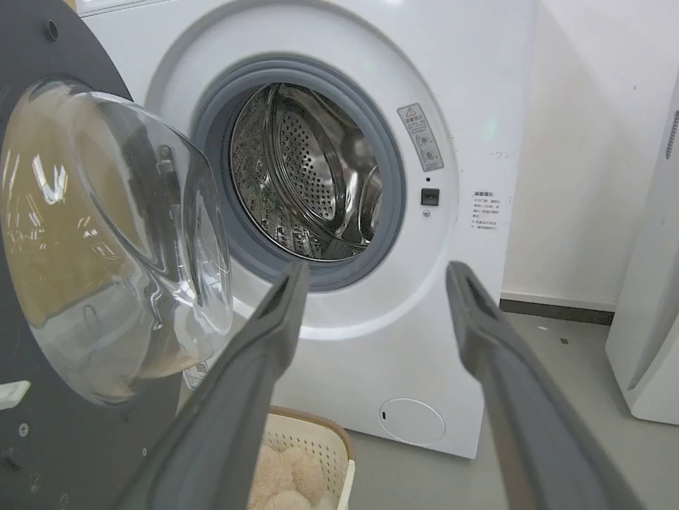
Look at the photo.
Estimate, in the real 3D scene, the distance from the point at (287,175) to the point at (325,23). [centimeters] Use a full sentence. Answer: In the real scene, the point at (287,175) and the point at (325,23) are separated by 55.1 centimeters, point to point.
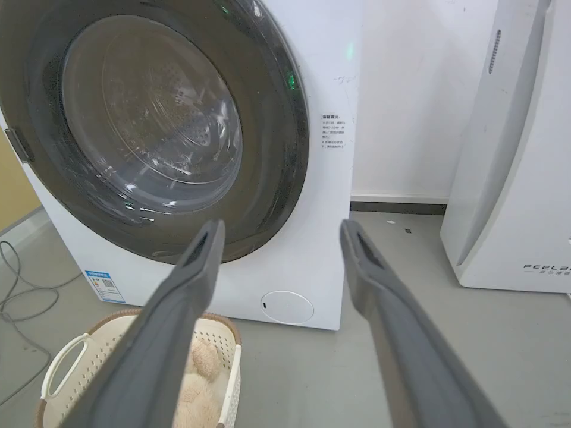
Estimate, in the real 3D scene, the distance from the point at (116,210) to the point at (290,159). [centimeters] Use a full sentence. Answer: In the real scene, the point at (116,210) and the point at (290,159) are separated by 35.1 centimeters, point to point.
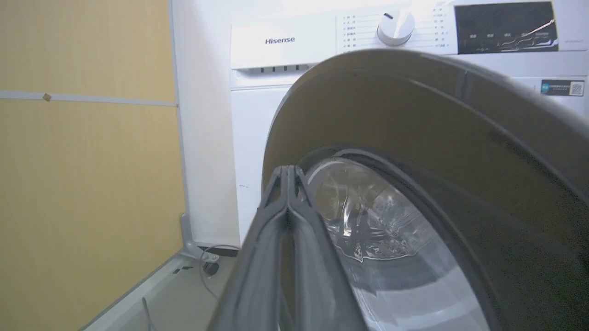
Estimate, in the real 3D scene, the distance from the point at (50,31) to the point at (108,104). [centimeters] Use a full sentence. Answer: In the real scene, the point at (50,31) and the point at (108,104) are separated by 24.2 centimeters, point to point.
